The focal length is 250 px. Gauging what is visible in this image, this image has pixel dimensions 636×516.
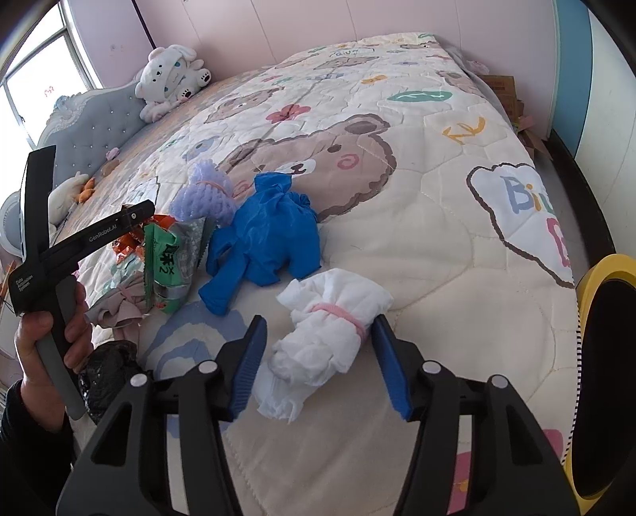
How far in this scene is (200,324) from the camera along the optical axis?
0.157 metres

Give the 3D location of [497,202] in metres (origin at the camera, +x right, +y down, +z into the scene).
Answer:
(0.142, -0.044, 0.154)

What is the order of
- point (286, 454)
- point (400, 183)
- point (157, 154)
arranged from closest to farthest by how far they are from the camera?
1. point (286, 454)
2. point (400, 183)
3. point (157, 154)

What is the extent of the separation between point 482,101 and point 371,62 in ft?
1.477

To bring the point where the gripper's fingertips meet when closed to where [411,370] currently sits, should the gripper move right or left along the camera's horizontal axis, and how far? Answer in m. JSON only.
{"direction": "right", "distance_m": 0.031}

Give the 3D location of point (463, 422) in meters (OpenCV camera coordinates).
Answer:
(0.072, 0.082, 0.085)

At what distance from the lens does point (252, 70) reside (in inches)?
49.72

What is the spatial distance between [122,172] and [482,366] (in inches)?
45.09

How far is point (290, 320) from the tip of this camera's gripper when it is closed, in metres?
0.021

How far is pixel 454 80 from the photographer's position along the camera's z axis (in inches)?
13.29

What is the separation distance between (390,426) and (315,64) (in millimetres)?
1052

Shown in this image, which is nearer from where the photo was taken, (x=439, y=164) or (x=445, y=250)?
(x=445, y=250)

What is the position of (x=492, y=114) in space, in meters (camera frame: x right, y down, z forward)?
(0.251, -0.208, 0.241)

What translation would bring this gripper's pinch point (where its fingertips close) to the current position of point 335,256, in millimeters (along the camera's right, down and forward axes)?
(9, -37, 33)

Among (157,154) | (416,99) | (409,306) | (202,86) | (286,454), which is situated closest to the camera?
(286,454)

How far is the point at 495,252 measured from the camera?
13.5cm

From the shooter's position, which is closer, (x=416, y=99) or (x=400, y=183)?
(x=400, y=183)

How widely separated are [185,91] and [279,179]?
2006 mm

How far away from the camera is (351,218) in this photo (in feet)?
0.593

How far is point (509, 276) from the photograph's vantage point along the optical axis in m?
0.122

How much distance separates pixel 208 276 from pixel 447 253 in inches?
6.92

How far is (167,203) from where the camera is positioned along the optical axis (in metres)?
0.299

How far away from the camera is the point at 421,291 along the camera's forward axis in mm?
132

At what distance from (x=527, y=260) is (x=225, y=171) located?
0.330 metres

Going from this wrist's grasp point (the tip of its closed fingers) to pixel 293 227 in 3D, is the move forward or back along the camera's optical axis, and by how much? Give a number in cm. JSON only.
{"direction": "forward", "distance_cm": 2.4}

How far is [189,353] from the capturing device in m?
0.144

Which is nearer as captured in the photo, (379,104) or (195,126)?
(379,104)
